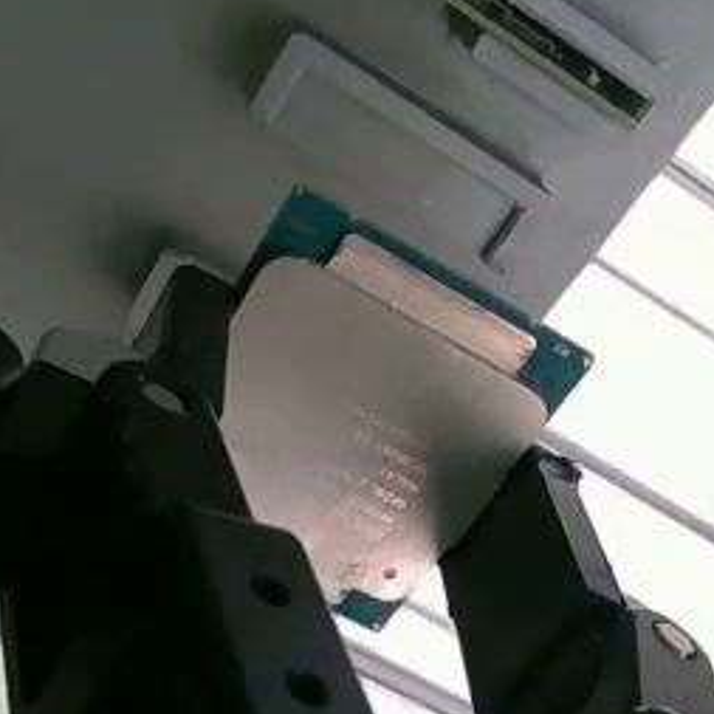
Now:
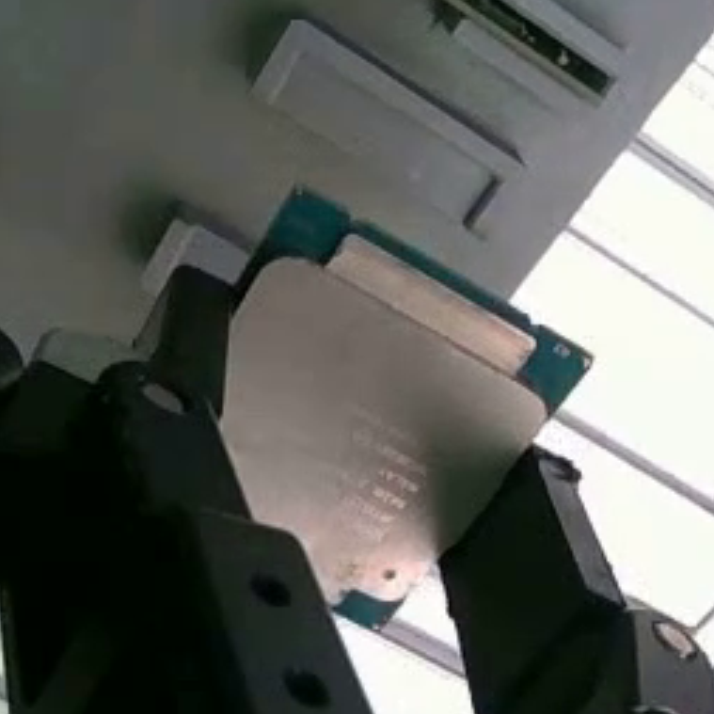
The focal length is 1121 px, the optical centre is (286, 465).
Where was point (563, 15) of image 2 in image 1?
[593, 30]
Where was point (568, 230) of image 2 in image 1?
[595, 261]
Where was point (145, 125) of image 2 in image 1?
[132, 147]
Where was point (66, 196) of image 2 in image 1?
[46, 224]
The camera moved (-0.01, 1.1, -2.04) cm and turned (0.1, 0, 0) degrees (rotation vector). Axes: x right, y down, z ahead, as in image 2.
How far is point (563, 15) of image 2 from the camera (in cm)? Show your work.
Match in image 1: (593, 30)
Lens distortion: small
Without the rotation = (593, 30) rotated by (-0.1, 0, 0) degrees = (593, 32)
Disparity in x = 593 - 563 = 30 px
Pixels from centre = 593 - 286 = 307 px
Depth = (focal length * move right - pixels from centre * move ahead) / disparity = (1121 * (-0.01) - 307 * (-2.04)) / 30 = (-11.21 - (-626.28)) / 30 = 615.07 / 30 = 20.5 cm
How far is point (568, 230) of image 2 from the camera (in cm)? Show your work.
Match in image 1: (595, 261)
Lens distortion: small
Without the rotation = (595, 261) rotated by (-0.1, 0, 0) degrees = (595, 263)
Disparity in y = 263 - 230 = 33 px
Pixels from centre = 263 - 465 = -202 px
Depth = (focal length * move down - pixels from centre * move ahead) / disparity = (1121 * 1.1 - (-202) * (-2.04)) / 33 = (1233.1 - 412.08) / 33 = 821.02 / 33 = 24.9 cm
